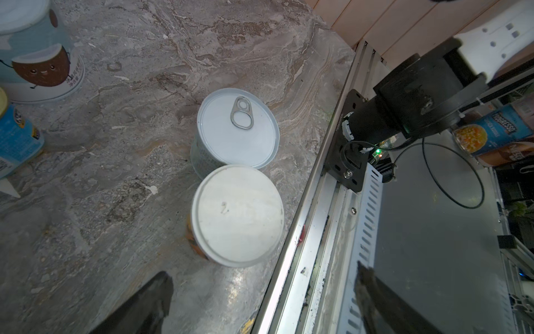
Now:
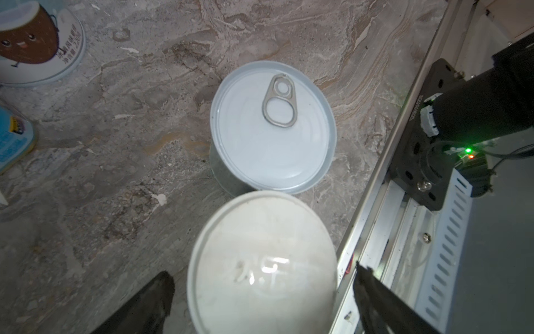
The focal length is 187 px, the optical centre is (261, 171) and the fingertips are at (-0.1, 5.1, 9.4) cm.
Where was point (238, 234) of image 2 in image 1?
[221, 186]
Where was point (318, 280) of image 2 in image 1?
[271, 213]
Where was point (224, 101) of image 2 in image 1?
[205, 112]
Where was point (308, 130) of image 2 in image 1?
[261, 132]
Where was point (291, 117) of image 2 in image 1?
[249, 123]
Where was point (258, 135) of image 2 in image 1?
[229, 134]
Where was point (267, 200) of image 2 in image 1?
[238, 168]
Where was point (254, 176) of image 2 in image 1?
[228, 159]
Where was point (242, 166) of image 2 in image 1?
[220, 153]
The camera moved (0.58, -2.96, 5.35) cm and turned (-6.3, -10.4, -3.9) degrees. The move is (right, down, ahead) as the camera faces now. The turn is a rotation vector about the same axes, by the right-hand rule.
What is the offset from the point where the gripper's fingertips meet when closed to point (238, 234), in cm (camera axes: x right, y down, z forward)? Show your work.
In image 1: (221, 186)
Lens distortion: small
Without the rotation = (221, 186) rotated by (6.3, 10.4, 3.9) degrees = (255, 164)
Disparity in y = 164 - 234 = -70 px
Pixels from centre = 164 - 171 = -7 px
Depth = (focal length · move down - pixels from centre · move ahead) / disparity = (187 · (-2.96) - (-7) · 5.35) / (-70) = (-553.52 - (-37.45)) / (-70) = -516.07 / (-70) = 7.4 cm
Right of the camera ≈ -0.9 cm
Down from the camera ≈ 2.3 cm
Offset = (right, down, depth) - fingertips = (-0.9, 2.3, 7.4) - (-0.1, 5.1, 9.4) = (-0.8, -2.8, -2.0) cm
Is that point where the fingertips would close? no
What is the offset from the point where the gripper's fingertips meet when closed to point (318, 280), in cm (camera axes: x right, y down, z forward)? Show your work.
In image 1: (271, 213)
Lens distortion: small
Without the rotation = (271, 213) rotated by (6.3, 10.4, 3.9) degrees = (303, 194)
Disparity in y = 194 - 280 = -86 px
Pixels from centre = 194 - 171 = 23 px
Depth = (focal length · move down - pixels from centre · move ahead) / disparity = (187 · (-2.96) - 23 · 5.35) / (-86) = (-553.52 - 123.05) / (-86) = -676.57 / (-86) = 7.9 cm
Right of the camera ≈ 2.4 cm
Down from the camera ≈ 4.3 cm
Offset = (right, down, depth) - fingertips = (2.4, 4.3, 7.9) - (-0.1, 5.1, 9.4) = (2.5, -0.8, -1.5) cm
Is that point where the fingertips would close? maybe
